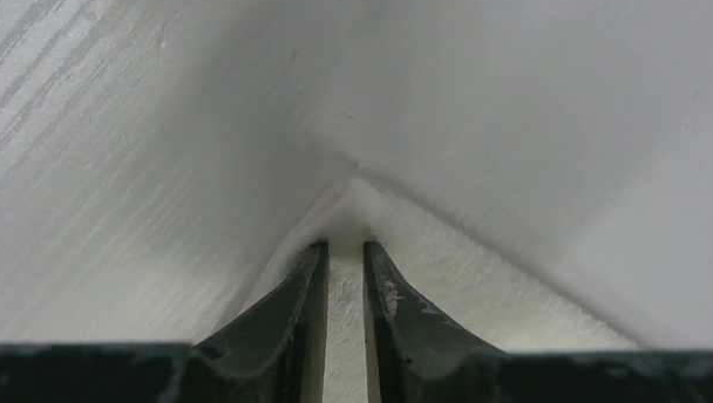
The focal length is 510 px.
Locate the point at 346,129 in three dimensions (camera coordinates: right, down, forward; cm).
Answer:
(-0.3, -2.0, 14.2)

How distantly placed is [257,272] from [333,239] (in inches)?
0.97

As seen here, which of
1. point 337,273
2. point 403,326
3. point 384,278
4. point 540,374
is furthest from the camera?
point 337,273

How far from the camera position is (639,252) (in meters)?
0.20

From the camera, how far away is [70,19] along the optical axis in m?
0.11

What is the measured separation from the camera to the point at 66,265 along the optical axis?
13.2cm

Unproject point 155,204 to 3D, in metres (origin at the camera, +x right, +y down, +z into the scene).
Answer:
(-0.053, 0.001, 0.133)

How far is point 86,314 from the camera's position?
0.14m

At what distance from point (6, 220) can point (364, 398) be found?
125 mm

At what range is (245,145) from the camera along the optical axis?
135 mm

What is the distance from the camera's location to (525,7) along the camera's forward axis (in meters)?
0.14

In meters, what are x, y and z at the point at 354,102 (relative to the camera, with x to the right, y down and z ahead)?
(-0.001, -0.027, 0.140)

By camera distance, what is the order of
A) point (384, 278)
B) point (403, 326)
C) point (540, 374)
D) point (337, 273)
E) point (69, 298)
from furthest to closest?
1. point (337, 273)
2. point (69, 298)
3. point (384, 278)
4. point (403, 326)
5. point (540, 374)

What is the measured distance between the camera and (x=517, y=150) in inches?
6.41

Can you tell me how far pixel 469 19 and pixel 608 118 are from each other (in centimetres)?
6.4

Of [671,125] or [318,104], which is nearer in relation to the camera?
[318,104]

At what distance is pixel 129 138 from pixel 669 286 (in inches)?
8.38

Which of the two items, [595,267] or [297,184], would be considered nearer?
[297,184]

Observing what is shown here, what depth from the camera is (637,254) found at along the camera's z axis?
0.20 m

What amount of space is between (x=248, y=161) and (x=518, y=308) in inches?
4.54

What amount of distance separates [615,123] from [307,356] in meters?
0.14

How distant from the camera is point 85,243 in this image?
13.1cm

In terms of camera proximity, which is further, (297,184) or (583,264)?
(583,264)
